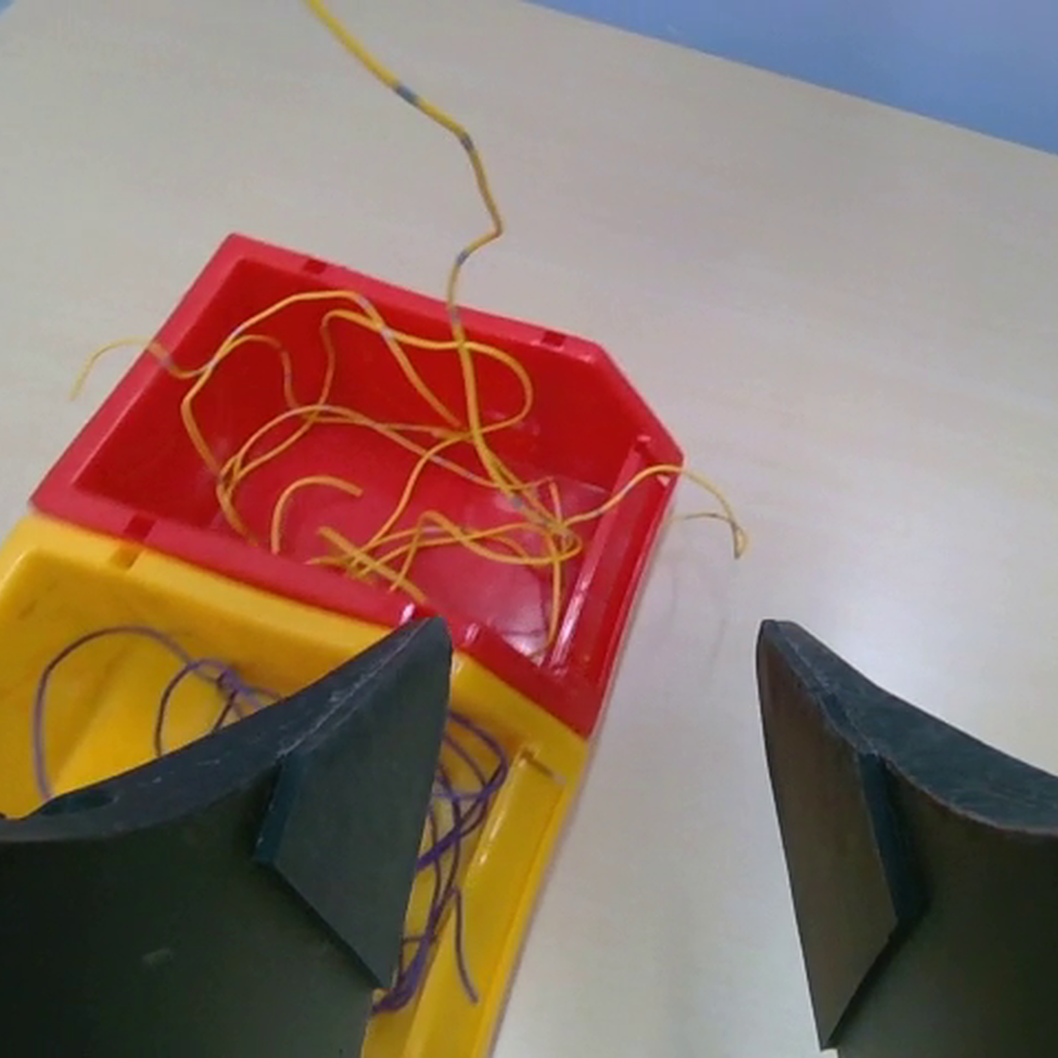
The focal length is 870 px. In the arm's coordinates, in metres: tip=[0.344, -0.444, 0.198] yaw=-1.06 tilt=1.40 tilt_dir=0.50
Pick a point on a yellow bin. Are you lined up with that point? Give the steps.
Yellow bin: pixel (62, 583)
Where the gripper would land, going straight down: (573, 832)
Offset right in the picture ~ -0.157 m
Offset up in the picture ~ 0.057 m
Picture right, in the arm's axes = (cos(yaw), sin(yaw)) = (cos(-1.06), sin(-1.06)) = (0.489, -0.872)
Picture up, in the arm's axes = (-sin(yaw), cos(yaw)) = (0.872, 0.489)
Move = offset right * picture right + offset up * picture up = -0.157 * (0.489, -0.872) + 0.057 * (0.872, 0.489) = (-0.027, 0.165) m
Goal = tip + move = (0.344, -0.444) + (-0.027, 0.165) = (0.317, -0.279) m
Distance to move = sqrt((-0.027)**2 + 0.165**2) = 0.167 m
Lined up (within 0.02 m)? 0.167 >= 0.02, so no
